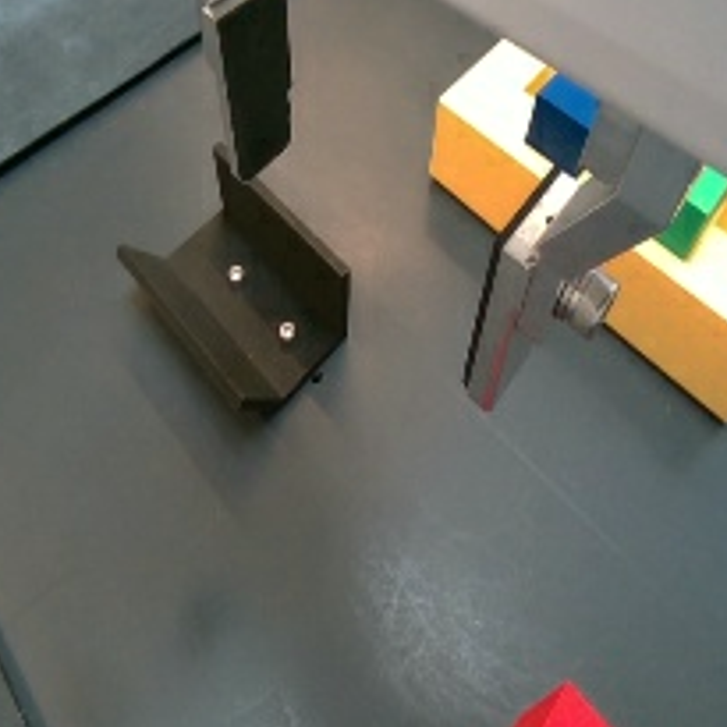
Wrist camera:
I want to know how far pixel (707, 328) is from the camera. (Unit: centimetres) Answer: Approximately 31.9 centimeters.
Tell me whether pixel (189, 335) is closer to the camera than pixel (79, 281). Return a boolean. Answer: true
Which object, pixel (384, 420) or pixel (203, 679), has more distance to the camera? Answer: Pixel (384, 420), it's more distant.
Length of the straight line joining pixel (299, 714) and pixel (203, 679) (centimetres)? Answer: approx 5.0 centimeters
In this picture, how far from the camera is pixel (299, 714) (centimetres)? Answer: Close to 26.5 centimeters.
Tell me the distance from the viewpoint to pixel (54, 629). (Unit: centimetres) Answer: 27.5 centimeters or so.
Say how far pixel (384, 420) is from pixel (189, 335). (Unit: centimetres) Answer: ~12.0 centimeters
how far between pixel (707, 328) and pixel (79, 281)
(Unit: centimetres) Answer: My estimate is 39.2 centimeters.
